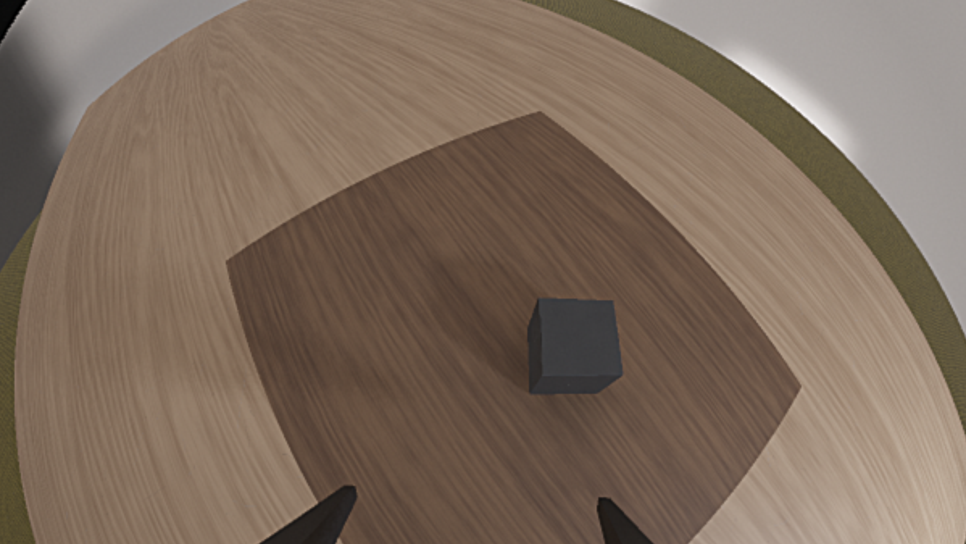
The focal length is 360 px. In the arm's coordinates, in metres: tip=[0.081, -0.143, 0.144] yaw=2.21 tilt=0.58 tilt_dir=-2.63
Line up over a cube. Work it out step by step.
Cube: at (573, 346)
Going straight down, the gripper lands at: (473, 494)
Offset right in the picture ≈ 0.039 m
Offset up in the picture ≈ 0.063 m
Picture right, in the arm's axes = (cos(yaw), sin(yaw)) = (cos(2.21), sin(2.21)) = (-0.597, 0.803)
Picture up, in the arm's axes = (-sin(yaw), cos(yaw)) = (-0.803, -0.597)
Move = offset right × picture right + offset up × picture up = 0.039 × (-0.597, 0.803) + 0.063 × (-0.803, -0.597) = (-0.074, -0.006) m
Goal = tip + move = (0.081, -0.143) + (-0.074, -0.006) = (0.007, -0.149) m
Distance to move = √((-0.074)² + (-0.006)²) = 0.074 m
Already lined up (within 0.02 m)? 0.074 ≥ 0.02, so no
